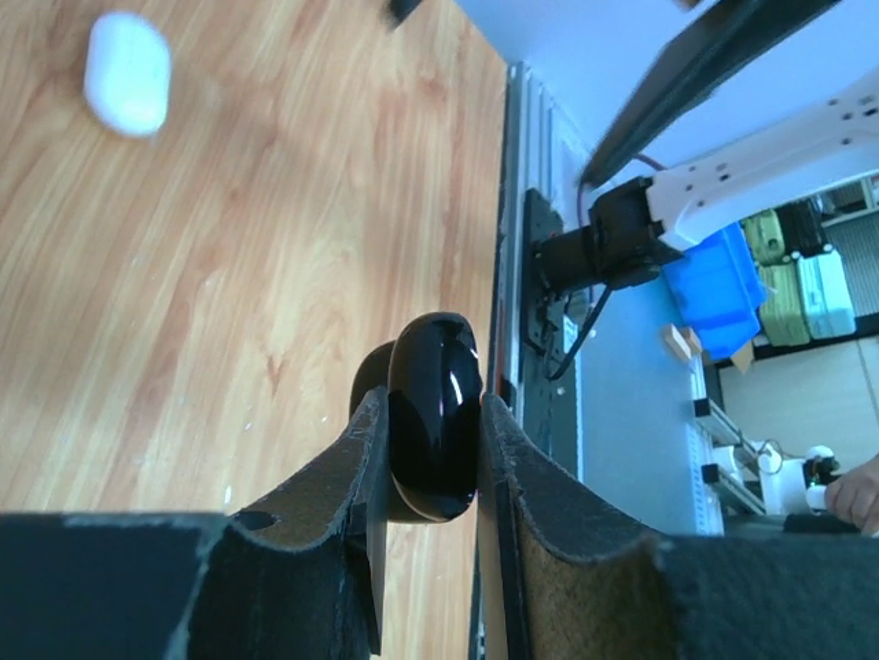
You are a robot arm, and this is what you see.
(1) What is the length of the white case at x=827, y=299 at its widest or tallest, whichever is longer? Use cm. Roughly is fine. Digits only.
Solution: 53
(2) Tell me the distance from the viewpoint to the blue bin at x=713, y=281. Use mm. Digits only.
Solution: 967
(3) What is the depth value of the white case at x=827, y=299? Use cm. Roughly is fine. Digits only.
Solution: 368
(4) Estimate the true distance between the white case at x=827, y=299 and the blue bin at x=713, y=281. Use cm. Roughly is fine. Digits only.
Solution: 335
